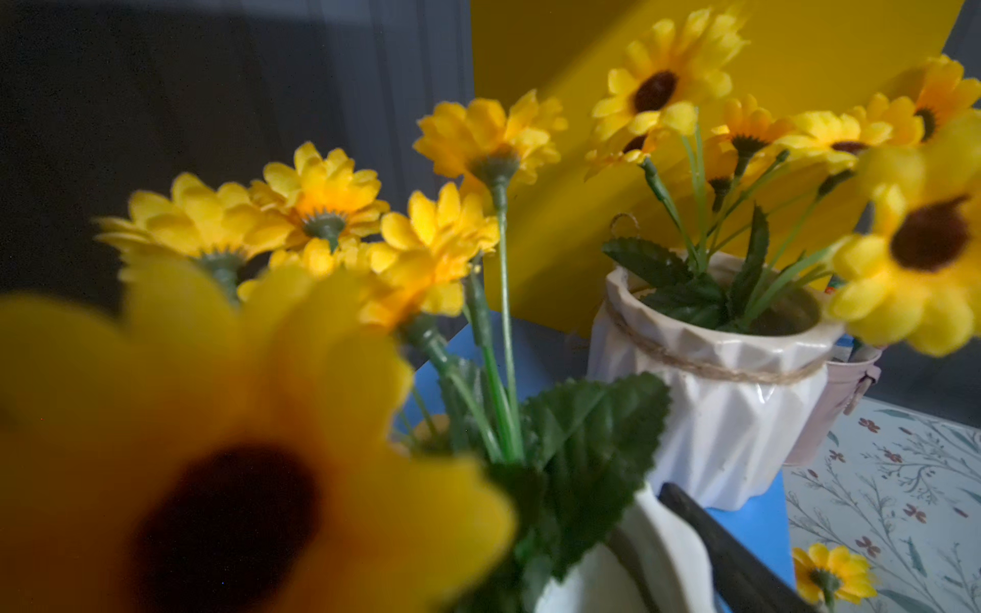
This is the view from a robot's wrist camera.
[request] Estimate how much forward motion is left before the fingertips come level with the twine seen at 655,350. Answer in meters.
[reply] Around 0.048 m to go.
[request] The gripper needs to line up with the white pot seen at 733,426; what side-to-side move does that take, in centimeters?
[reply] Estimate: 8.9 cm right.
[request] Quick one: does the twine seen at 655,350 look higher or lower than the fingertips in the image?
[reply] In the image, the twine seen at 655,350 appears higher than the fingertips.
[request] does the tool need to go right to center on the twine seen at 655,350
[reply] yep
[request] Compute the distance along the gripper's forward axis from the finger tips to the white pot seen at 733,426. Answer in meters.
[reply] About 0.031 m, forward only.
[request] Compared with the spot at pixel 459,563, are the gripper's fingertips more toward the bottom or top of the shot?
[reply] The gripper's fingertips are nearer the top of the shot than the spot at pixel 459,563.
